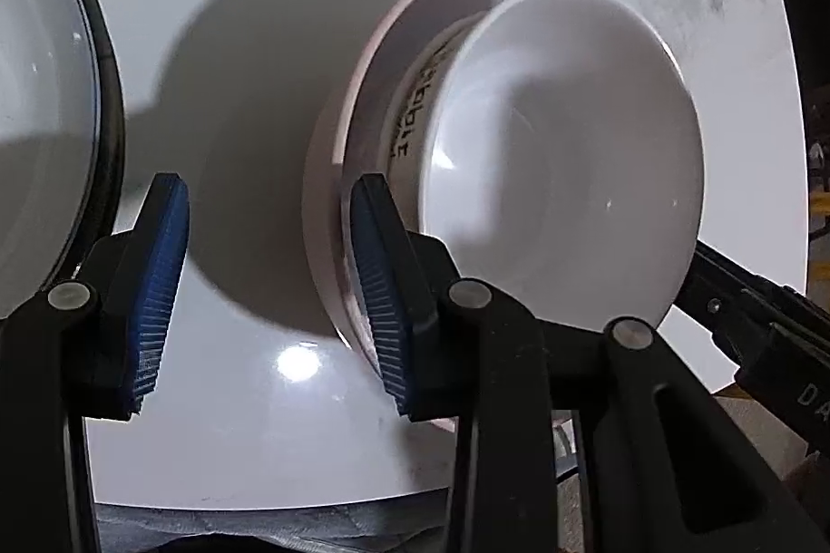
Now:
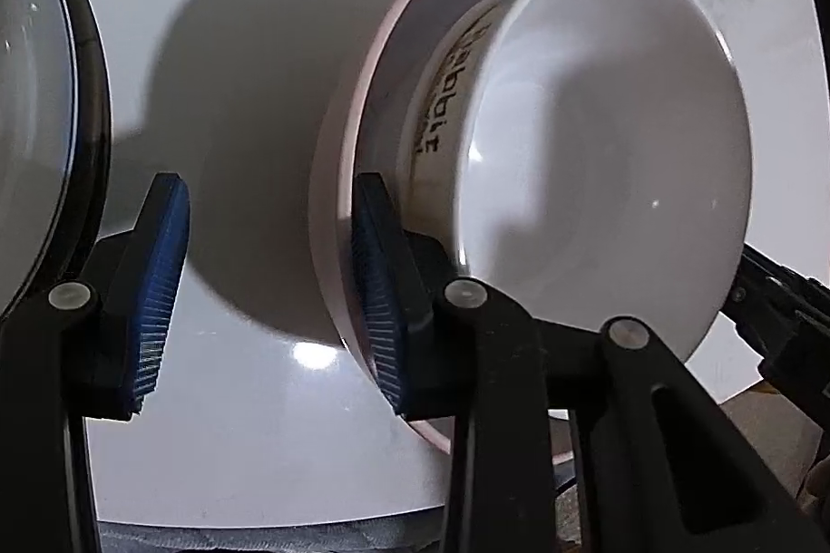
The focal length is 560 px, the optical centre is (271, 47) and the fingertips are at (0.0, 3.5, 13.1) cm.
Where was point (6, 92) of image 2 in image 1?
[29, 105]
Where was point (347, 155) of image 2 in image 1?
[337, 159]
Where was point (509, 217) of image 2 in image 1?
[470, 218]
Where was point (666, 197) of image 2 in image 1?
[619, 203]
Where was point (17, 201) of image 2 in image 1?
[38, 204]
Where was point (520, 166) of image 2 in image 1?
[483, 171]
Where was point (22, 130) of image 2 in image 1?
[44, 139]
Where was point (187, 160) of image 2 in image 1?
[188, 163]
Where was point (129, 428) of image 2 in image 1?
[128, 426]
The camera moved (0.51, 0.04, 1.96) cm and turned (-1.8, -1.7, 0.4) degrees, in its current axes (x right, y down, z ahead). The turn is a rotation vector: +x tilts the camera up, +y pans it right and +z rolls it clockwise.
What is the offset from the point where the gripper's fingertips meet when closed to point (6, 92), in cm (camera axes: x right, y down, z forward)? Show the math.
Same point in image 1: (29, 105)
Lens distortion: too large to triangulate
Depth ≈ 15.8 cm
Right of the camera ≈ -8.1 cm
Down from the camera ≈ 1.4 cm
From the fingertips = (right, down, depth) − fingertips = (-8.1, 1.4, 15.8) − (0.0, 3.5, 13.1) = (-8.1, -2.1, 2.7) cm
Is that point where the fingertips would close? no
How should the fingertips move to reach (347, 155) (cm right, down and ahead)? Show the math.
Same point in image 1: (337, 159)
Lens distortion: small
With the camera's turn undone = (337, 159) rotated by (1.8, 1.7, -0.4) degrees = (354, 141)
Shift in y = 141 − 155 = -14 px
Pixels from centre = 141 − 47 = 94 px
Depth = (focal length × move down − pixels from centre × move ahead) / shift = (560 × 0.04 − 94 × 1.96) / (-14) = (22.4 − 184.24) / (-14) = -161.84 / (-14) = 11.6 cm
Right of the camera = (x − centre x) × depth / focal length = (347 − 271) × 11.6 / 560 = 1.6 cm
Down from the camera = (y − centre y) × depth / focal length = (155 − 47) × 11.6 / 560 = 2.2 cm
From the fingertips = (right, down, depth) − fingertips = (1.6, 2.2, 11.6) − (0.0, 3.5, 13.1) = (1.6, -1.3, -1.5) cm
Is that point where the fingertips would close? maybe
